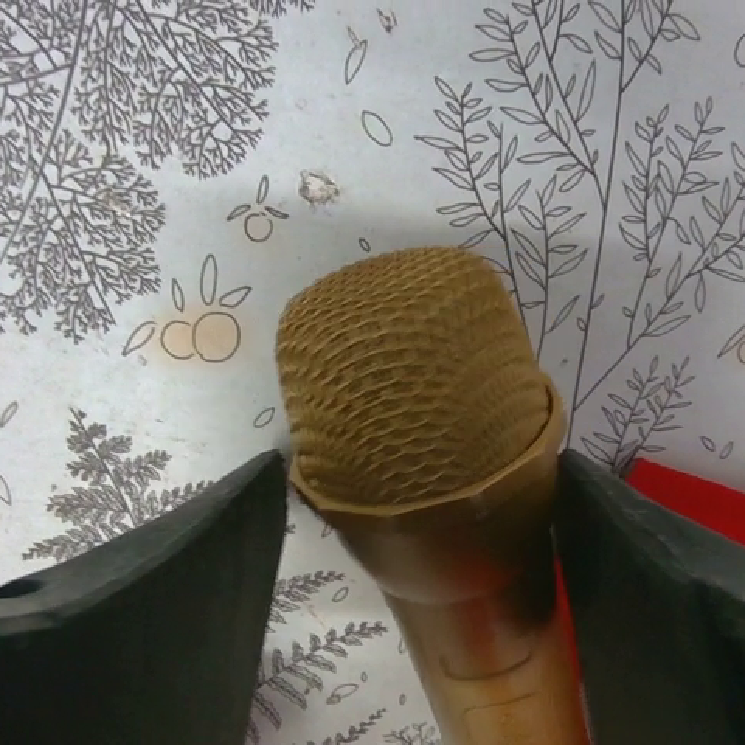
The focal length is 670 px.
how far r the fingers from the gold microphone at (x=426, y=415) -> 0.048 m
